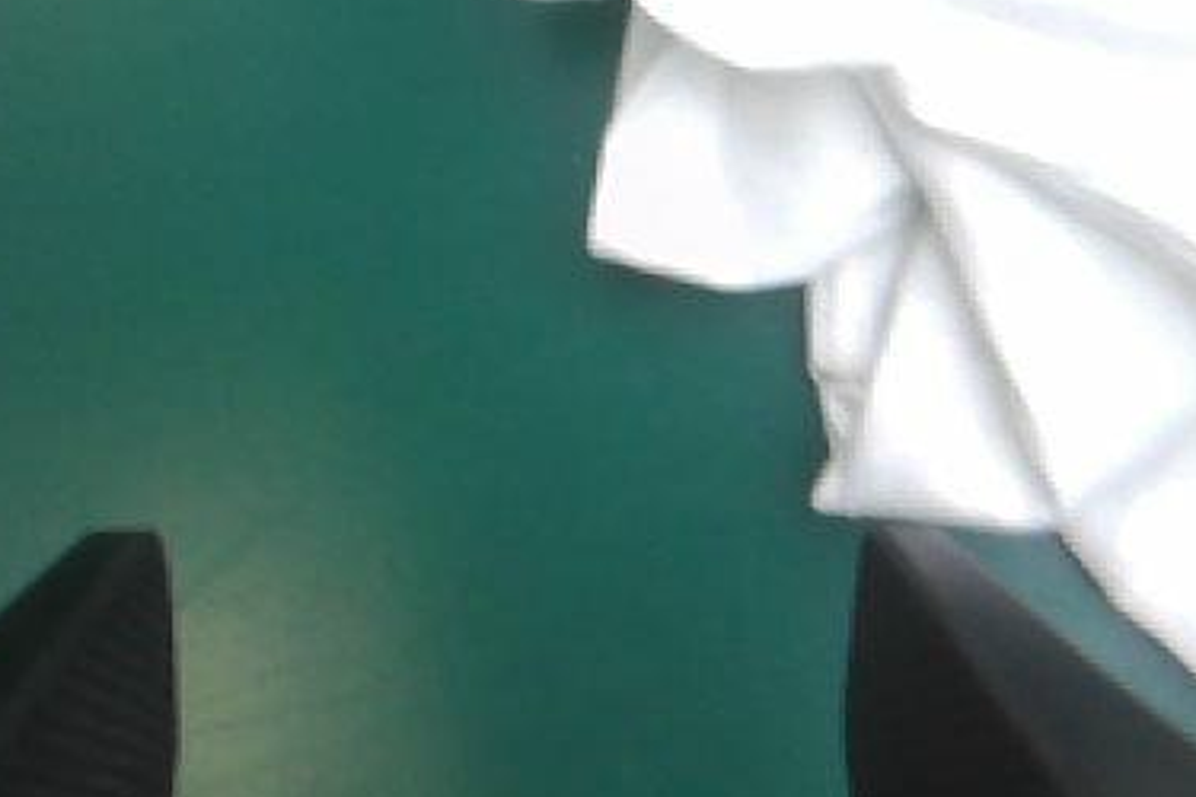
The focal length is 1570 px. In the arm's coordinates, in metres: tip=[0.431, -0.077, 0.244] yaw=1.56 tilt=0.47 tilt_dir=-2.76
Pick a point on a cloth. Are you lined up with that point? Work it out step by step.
Cloth: pixel (1133, 145)
Where the gripper would land: (698, 459)
Gap right in the image ~ 0.071 m
Gap up in the image ~ 0.050 m
Image right, in the arm's axes = (cos(yaw), sin(yaw)) = (cos(1.56), sin(1.56)) = (0.011, 1.000)
Image up, in the arm's axes = (-sin(yaw), cos(yaw)) = (-1.000, 0.011)
Move = gap right * image right + gap up * image up = 0.071 * (0.011, 1.000) + 0.050 * (-1.000, 0.011) = (-0.049, 0.072) m
Target = tip + move = (0.431, -0.077) + (-0.049, 0.072) = (0.382, -0.005) m
Length of the move = sqrt((-0.049)**2 + 0.072**2) = 0.087 m
Lined up (within 0.02 m)? 0.087 >= 0.02, so no
